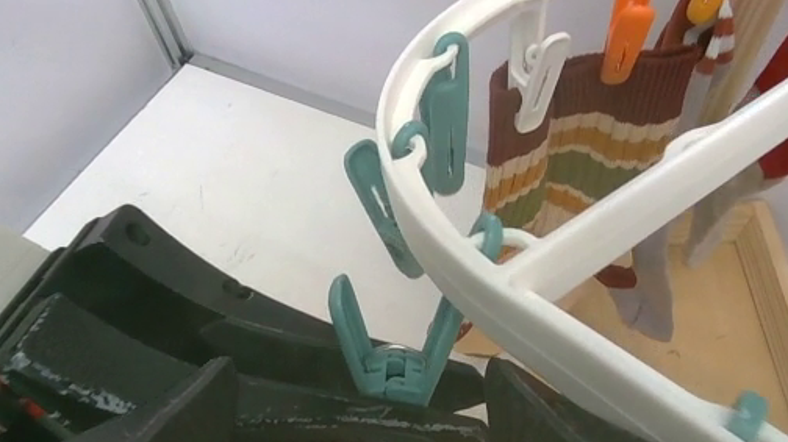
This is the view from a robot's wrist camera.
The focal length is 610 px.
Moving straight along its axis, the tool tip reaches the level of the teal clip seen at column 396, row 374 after 1.6 cm.
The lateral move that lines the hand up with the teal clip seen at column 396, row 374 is 1.1 cm to the right.
